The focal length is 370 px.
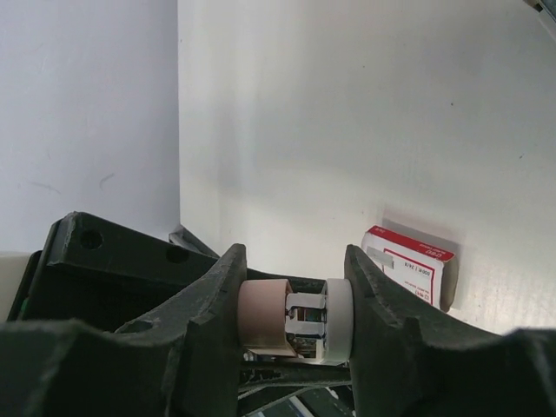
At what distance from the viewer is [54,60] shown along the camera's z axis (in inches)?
24.77

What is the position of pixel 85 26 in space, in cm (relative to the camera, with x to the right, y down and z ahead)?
(-32.1, -30.4, 64.0)

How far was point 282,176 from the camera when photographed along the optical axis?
0.391m

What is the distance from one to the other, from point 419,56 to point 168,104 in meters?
0.594

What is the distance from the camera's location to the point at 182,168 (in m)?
0.687

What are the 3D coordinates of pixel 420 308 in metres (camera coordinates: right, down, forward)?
(0.033, 0.023, 0.083)

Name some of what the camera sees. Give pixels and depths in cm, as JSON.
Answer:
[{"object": "small stapler", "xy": [296, 322], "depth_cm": 11.8}, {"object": "red label", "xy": [413, 266], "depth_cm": 23.2}]

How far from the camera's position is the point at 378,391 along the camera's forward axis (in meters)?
0.077

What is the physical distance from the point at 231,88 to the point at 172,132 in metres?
0.309

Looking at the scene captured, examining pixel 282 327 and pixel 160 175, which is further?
pixel 160 175

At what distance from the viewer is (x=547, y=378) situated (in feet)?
0.098

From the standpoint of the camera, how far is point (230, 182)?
508 millimetres

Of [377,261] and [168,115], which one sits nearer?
[377,261]

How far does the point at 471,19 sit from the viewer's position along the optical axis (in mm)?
201

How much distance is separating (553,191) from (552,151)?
19mm

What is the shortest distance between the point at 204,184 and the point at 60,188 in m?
0.279

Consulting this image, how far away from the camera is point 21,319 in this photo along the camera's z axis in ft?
0.443

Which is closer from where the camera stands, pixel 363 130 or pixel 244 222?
pixel 363 130
